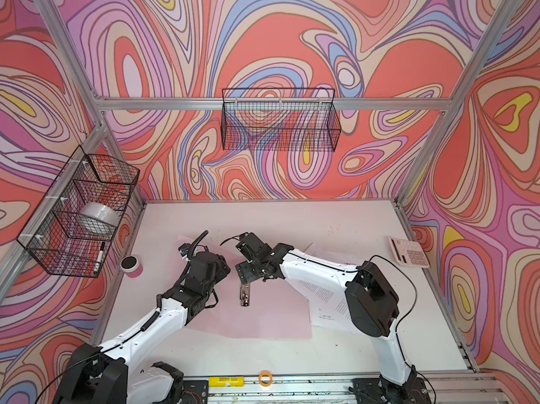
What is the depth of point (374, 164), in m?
1.152
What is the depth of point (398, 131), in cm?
103.6
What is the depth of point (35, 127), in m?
0.685
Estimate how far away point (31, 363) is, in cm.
65.6
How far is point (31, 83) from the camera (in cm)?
67.8
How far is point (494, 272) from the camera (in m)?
0.774
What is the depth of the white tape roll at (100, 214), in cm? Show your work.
Edges: (81, 207), (120, 220)
True span ≈ 11.6 cm
Span in pixels = √((120 − 81)² + (220 − 207)²) = 41 px
Focal length ≈ 270 px
Depth = focal length × true span ÷ span in pixels = 270 × 11.6 ÷ 41 = 76.4 cm
